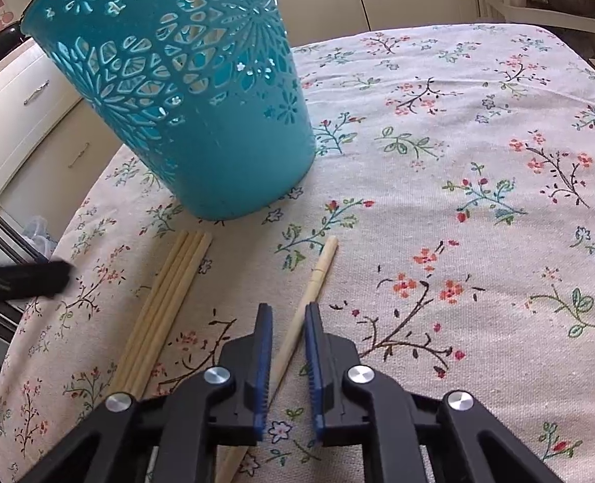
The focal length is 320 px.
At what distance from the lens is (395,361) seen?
109 mm

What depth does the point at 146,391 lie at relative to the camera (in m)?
0.132

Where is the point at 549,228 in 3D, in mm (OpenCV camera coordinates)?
(115, -5, 112)

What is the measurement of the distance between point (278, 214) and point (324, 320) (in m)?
0.070

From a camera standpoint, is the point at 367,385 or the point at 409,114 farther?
the point at 409,114

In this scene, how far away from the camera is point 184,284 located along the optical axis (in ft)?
0.535

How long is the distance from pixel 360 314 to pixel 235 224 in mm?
93

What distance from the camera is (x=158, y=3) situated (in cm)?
8.4

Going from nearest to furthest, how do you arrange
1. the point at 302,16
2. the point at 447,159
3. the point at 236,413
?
the point at 236,413, the point at 447,159, the point at 302,16

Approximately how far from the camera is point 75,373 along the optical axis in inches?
5.91

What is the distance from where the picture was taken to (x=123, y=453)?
0.168 ft

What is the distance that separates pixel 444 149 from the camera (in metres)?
0.163

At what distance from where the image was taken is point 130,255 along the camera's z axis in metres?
0.198

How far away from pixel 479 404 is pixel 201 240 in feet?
0.522

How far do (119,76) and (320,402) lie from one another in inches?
5.40

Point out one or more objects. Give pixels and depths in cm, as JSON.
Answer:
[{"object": "teal perforated basket", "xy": [185, 86], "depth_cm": 11.4}, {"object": "single chopstick", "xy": [311, 289], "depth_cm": 13.9}]

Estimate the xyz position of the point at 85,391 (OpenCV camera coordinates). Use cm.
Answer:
(-12.2, 8.8, 14.0)

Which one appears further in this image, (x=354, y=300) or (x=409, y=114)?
(x=409, y=114)
